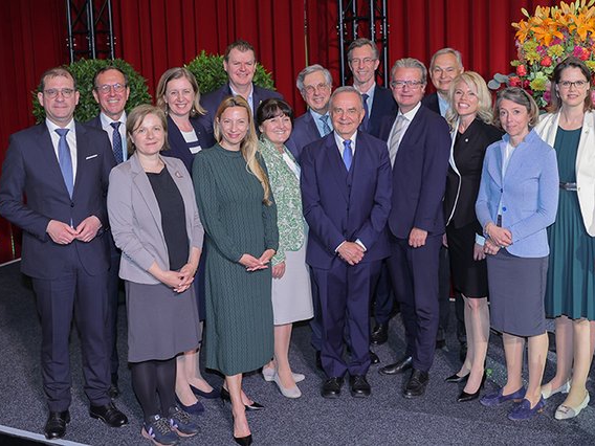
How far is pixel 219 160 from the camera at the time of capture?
3545 mm

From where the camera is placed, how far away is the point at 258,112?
3963 mm

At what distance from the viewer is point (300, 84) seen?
4676mm

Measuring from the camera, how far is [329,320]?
3.96 metres

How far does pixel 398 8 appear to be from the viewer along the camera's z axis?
6523mm

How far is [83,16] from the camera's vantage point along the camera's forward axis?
8.13 meters

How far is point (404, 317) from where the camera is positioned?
13.7 feet

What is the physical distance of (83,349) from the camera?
12.6 feet

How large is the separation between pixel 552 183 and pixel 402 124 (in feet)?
2.86

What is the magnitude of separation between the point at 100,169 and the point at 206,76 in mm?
1890

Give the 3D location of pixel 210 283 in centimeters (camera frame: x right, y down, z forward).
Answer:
(-39, 27, 358)

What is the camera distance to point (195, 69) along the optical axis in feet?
17.9

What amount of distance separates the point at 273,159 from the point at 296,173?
17 cm

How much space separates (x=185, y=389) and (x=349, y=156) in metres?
1.40

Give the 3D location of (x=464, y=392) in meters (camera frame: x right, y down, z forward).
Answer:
(0.84, 0.85, 3.94)

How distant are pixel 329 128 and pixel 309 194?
0.84 metres

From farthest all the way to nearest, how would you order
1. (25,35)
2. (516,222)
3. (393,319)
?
(25,35)
(393,319)
(516,222)

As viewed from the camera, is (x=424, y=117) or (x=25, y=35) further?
(x=25, y=35)

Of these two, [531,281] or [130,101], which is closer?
[531,281]

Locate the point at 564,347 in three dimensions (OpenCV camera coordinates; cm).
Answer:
(130, 61, 379)

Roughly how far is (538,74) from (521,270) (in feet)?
3.82

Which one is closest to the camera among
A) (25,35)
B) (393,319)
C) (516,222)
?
(516,222)
